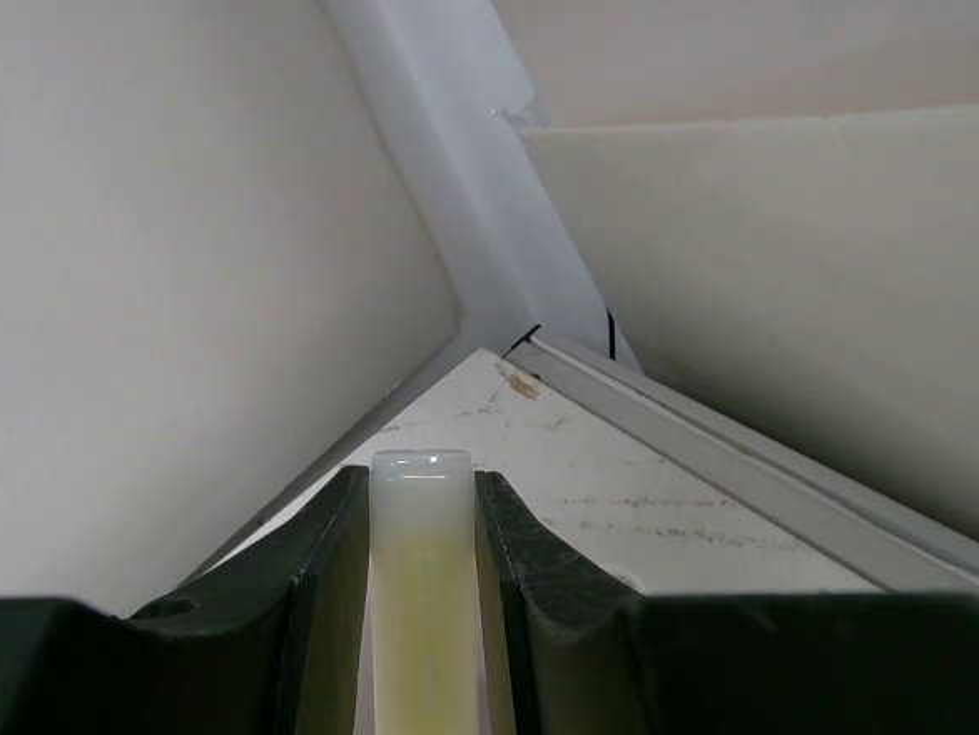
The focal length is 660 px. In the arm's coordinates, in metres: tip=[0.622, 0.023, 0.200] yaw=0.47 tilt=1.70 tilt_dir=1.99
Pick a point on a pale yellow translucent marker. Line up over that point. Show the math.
Pale yellow translucent marker: at (423, 585)
Going straight down, the gripper lands at: (423, 481)
Offset right in the picture: about -0.004 m
Offset up in the picture: about -0.021 m
Picture right, in the arm's axes = (cos(yaw), sin(yaw)) = (cos(0.47), sin(0.47)) = (0.892, 0.453)
Picture up, in the arm's axes = (-sin(yaw), cos(yaw)) = (-0.453, 0.892)
Move = offset right * picture right + offset up * picture up = -0.004 * (0.892, 0.453) + (-0.021) * (-0.453, 0.892) = (0.006, -0.021) m
Goal = tip + move = (0.622, 0.023) + (0.006, -0.021) = (0.628, 0.002) m
Length of the move = sqrt(0.006^2 + (-0.021)^2) = 0.022 m
Lined up before the move (within 0.02 m)? 0.022 >= 0.02, so no
